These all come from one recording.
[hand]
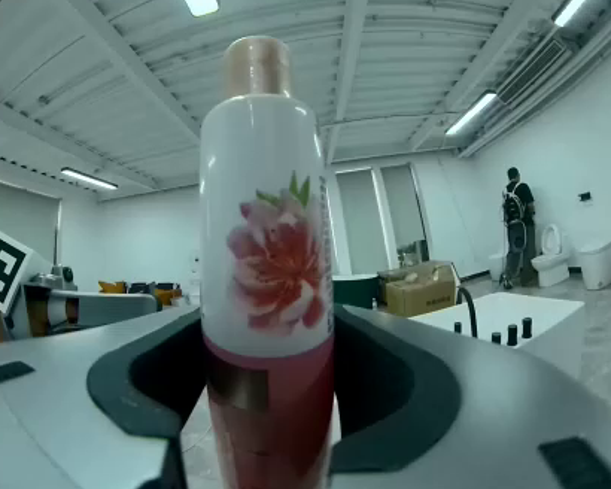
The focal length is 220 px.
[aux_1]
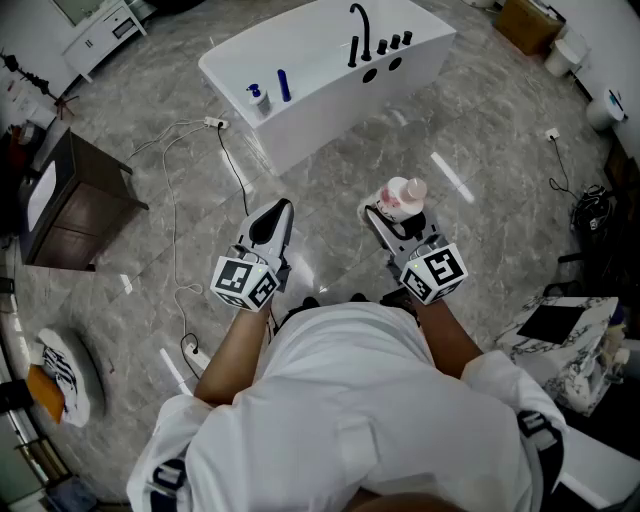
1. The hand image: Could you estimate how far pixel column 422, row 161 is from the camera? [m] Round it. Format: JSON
{"answer_m": 4.4}
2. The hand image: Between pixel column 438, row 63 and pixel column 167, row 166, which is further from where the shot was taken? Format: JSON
{"answer": "pixel column 167, row 166"}
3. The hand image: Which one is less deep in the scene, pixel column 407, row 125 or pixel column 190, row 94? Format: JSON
{"answer": "pixel column 190, row 94"}
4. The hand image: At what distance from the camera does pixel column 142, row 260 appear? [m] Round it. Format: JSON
{"answer_m": 4.3}
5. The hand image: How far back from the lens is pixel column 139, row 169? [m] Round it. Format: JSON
{"answer_m": 3.4}
